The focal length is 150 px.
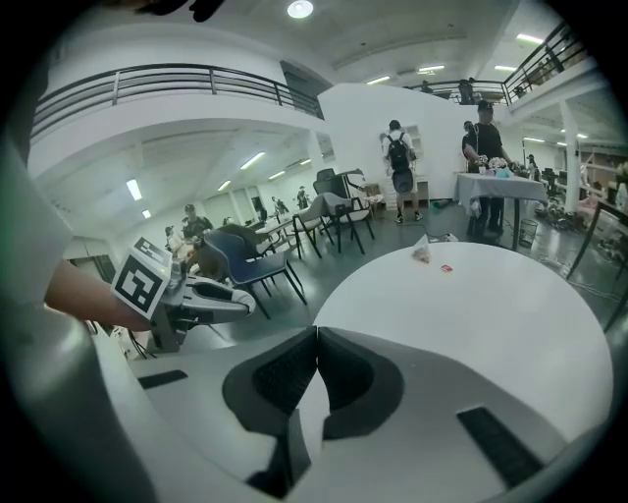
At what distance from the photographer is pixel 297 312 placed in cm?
121.3

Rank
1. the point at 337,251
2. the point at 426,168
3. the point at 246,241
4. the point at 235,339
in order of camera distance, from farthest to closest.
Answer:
the point at 426,168
the point at 337,251
the point at 246,241
the point at 235,339

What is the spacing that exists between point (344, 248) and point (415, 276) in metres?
1.873

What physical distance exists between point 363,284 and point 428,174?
416.8 centimetres

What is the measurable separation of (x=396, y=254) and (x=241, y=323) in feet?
4.713

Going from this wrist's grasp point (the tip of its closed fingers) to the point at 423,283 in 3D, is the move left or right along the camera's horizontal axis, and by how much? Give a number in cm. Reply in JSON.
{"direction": "right", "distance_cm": 21.1}

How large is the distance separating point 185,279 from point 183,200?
6.612 m

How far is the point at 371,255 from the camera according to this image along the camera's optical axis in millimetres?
1748

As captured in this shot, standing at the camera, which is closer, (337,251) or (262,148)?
(337,251)

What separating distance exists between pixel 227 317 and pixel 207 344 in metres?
1.437

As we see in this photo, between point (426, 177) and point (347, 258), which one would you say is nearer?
point (347, 258)

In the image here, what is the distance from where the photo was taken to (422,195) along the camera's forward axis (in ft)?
10.303

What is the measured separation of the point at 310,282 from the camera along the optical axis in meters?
1.579

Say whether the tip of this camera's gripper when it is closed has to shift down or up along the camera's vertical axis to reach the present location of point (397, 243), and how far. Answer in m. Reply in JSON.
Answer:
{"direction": "up", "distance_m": 0.176}

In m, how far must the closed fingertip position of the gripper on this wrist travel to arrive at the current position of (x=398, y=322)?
0.180

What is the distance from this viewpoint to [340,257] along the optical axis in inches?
74.35

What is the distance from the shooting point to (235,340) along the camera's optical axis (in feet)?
3.460

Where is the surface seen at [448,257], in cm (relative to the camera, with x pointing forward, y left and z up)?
(27.1, -29.7, -1.3)

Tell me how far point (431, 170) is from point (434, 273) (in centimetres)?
411.9

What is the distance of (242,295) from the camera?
0.246 m

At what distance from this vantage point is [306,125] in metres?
2.952

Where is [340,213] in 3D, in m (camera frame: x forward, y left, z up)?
(1.734, -0.267, 0.464)

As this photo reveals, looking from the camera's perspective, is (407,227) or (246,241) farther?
(407,227)

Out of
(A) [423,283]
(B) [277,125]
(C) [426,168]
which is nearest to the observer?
(A) [423,283]

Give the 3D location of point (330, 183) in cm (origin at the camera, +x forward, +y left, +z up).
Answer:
(245.2, -21.7, 121.2)

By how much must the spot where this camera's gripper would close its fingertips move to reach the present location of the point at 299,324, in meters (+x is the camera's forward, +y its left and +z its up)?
(0.980, 0.134, -0.514)

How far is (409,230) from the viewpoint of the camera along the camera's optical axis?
2106 millimetres
